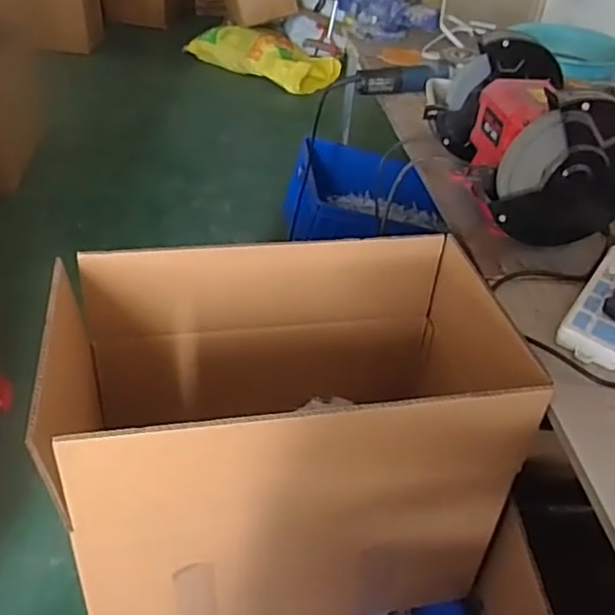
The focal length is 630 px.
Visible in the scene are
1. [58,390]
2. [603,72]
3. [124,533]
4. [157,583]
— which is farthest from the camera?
[603,72]

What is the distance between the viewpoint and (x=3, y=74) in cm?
212.1

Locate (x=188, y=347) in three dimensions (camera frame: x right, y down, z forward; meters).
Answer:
(-0.185, 0.058, 0.991)

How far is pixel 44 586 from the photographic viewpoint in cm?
118.9

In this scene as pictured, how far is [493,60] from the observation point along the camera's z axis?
3.333 feet

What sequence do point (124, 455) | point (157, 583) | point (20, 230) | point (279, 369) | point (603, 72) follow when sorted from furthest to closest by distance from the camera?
point (20, 230) > point (603, 72) > point (279, 369) > point (157, 583) > point (124, 455)

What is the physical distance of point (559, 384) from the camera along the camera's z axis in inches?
29.19

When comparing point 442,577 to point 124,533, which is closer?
point 124,533

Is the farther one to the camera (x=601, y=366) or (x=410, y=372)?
(x=410, y=372)

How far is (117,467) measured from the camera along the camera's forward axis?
64.2cm

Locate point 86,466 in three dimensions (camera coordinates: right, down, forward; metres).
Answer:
(-0.213, 0.149, 0.627)

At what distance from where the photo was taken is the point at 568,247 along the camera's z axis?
990 mm

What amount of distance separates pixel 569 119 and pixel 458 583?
26.63 inches

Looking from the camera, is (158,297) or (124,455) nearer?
(124,455)

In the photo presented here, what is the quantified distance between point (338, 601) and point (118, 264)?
1.840ft

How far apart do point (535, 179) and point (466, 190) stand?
0.23 m

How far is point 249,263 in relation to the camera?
922mm

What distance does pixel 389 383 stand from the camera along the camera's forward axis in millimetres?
1087

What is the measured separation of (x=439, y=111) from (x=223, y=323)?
524 mm

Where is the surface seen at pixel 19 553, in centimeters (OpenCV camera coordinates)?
(-54.1, 45.5, 124.3)

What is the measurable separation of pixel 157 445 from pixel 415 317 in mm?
530

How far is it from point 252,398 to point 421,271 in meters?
0.36

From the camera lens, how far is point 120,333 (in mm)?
945
